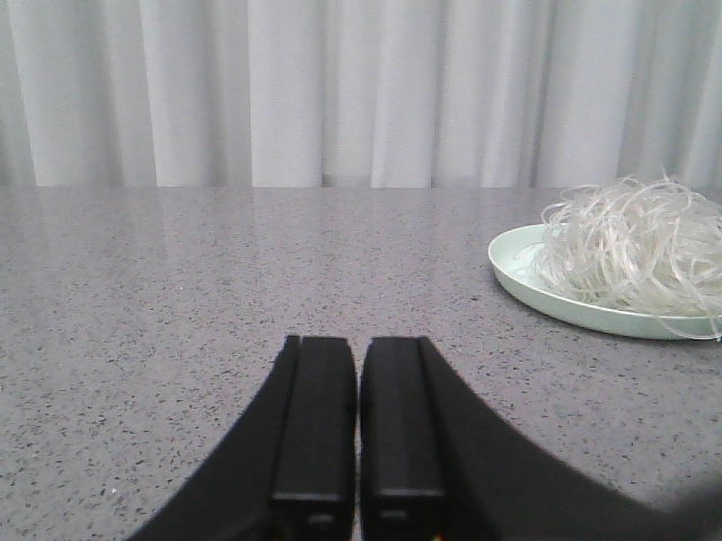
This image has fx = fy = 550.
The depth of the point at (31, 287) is 410 millimeters.
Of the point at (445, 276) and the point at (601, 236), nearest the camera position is the point at (601, 236).
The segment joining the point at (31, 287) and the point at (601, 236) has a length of 401 millimeters.
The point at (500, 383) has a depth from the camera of 291 millimeters.
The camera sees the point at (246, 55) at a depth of 683 millimeters.
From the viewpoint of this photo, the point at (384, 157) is 705 millimeters away.
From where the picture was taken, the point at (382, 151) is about 703 millimeters away.
